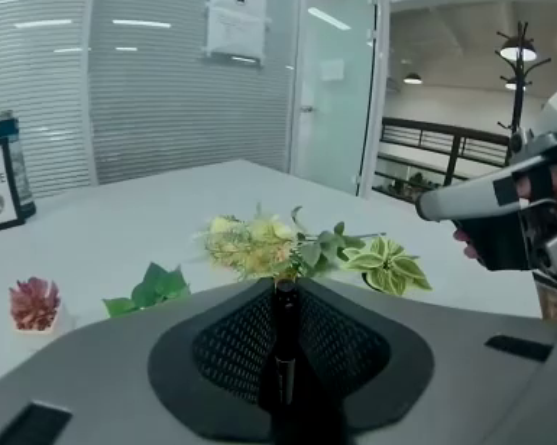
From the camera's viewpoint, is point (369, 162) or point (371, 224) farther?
point (369, 162)

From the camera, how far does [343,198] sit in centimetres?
59.2

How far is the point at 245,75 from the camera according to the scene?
37.66 inches

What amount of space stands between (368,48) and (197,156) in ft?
5.705

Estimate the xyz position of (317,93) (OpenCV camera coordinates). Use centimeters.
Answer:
(39.5, -128.4, 190.4)

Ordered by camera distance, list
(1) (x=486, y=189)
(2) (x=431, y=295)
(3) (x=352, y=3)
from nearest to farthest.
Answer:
1. (1) (x=486, y=189)
2. (2) (x=431, y=295)
3. (3) (x=352, y=3)

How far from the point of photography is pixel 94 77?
0.597 meters

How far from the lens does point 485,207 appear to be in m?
0.120

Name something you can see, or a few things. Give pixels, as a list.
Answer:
- black marker (285,356)

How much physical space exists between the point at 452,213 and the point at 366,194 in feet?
7.015

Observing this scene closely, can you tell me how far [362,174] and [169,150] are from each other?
5.662ft

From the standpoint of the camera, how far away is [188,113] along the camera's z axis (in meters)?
0.897

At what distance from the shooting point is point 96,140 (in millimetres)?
719

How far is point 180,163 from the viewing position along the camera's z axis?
988 mm

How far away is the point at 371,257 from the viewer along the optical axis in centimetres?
25.2

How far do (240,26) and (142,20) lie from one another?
479 millimetres

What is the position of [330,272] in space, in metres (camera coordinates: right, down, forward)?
(0.071, 0.071, 0.305)

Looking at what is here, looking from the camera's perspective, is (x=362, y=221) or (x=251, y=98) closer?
(x=362, y=221)
